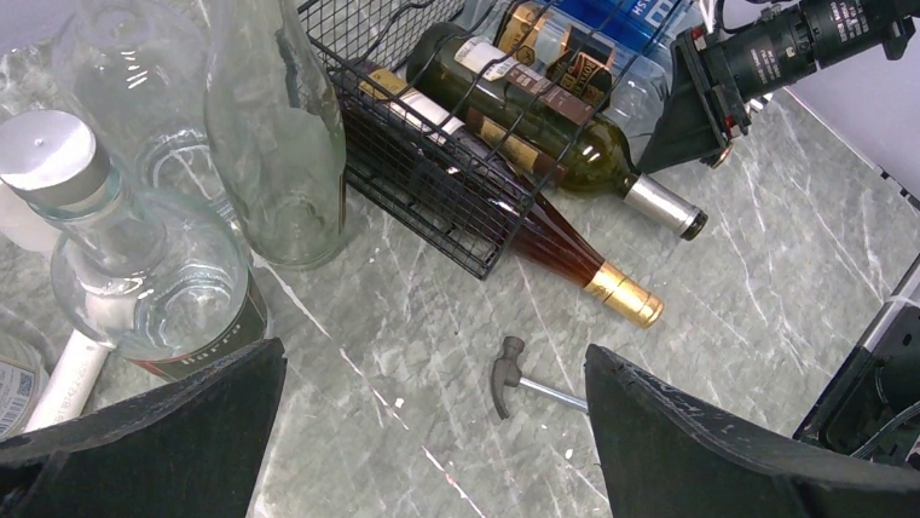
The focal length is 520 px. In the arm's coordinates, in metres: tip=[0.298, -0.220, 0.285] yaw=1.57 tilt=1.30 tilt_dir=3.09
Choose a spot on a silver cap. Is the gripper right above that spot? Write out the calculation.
Silver cap: pixel (47, 157)
Spot straight below the gripper: (381, 457)
Offset right in the picture ~ -0.132 m
Offset up in the picture ~ 0.067 m
Picture right, in the arm's axes = (cos(yaw), sin(yaw)) = (cos(1.57), sin(1.57)) = (0.001, 1.000)
Picture up, in the arm's axes = (-sin(yaw), cos(yaw)) = (-1.000, 0.001)
Move = offset right * picture right + offset up * picture up = -0.132 * (0.001, 1.000) + 0.067 * (-1.000, 0.001) = (-0.067, -0.132) m
Target = tip + move = (0.298, -0.220) + (-0.067, -0.132) = (0.231, -0.352) m
Distance to move = sqrt((-0.067)**2 + (-0.132)**2) = 0.148 m
Lined up (within 0.02 m)? 0.148 >= 0.02, so no
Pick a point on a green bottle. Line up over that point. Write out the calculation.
Green bottle: pixel (496, 108)
Spot straight below the gripper: (381, 457)
Offset right in the picture ~ 0.073 m
Offset up in the picture ~ 0.277 m
Picture right, in the arm's axes = (cos(yaw), sin(yaw)) = (cos(1.57), sin(1.57)) = (0.001, 1.000)
Picture up, in the arm's axes = (-sin(yaw), cos(yaw)) = (-1.000, 0.001)
Move = offset right * picture right + offset up * picture up = 0.073 * (0.001, 1.000) + 0.277 * (-1.000, 0.001) = (-0.277, 0.073) m
Target = tip + move = (0.298, -0.220) + (-0.277, 0.073) = (0.021, -0.147) m
Distance to move = sqrt((-0.277)**2 + 0.073**2) = 0.286 m
Lined up before moving (within 0.02 m)? 0.286 >= 0.02, so no
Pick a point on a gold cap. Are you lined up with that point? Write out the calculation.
Gold cap: pixel (617, 291)
Spot straight below the gripper: (381, 457)
Offset right in the picture ~ 0.177 m
Offset up in the picture ~ 0.129 m
Picture right, in the arm's axes = (cos(yaw), sin(yaw)) = (cos(1.57), sin(1.57)) = (0.001, 1.000)
Picture up, in the arm's axes = (-sin(yaw), cos(yaw)) = (-1.000, 0.001)
Move = offset right * picture right + offset up * picture up = 0.177 * (0.001, 1.000) + 0.129 * (-1.000, 0.001) = (-0.129, 0.177) m
Target = tip + move = (0.298, -0.220) + (-0.129, 0.177) = (0.169, -0.043) m
Distance to move = sqrt((-0.129)**2 + 0.177**2) = 0.219 m
Lined up (within 0.02 m)? 0.219 >= 0.02, so no
